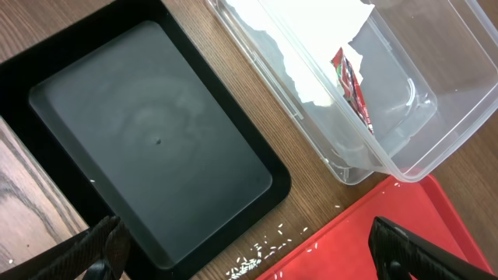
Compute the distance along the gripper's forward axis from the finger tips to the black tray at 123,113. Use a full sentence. Ignoring sideways offset, the black tray at 123,113 is ahead of the fingertips along the gripper's pointing direction by 8 in.
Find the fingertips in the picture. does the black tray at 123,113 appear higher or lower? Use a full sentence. In the picture, the black tray at 123,113 appears higher than the fingertips.
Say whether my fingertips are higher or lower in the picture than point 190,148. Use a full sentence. In the picture, the fingertips appear lower than point 190,148.
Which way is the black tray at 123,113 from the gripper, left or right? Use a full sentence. In this image, the black tray at 123,113 sits on the gripper's left.
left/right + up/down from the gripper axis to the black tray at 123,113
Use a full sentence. Aligning the claw with the black tray at 123,113 in the end effector's frame takes 6 in to the left and 1 in down.
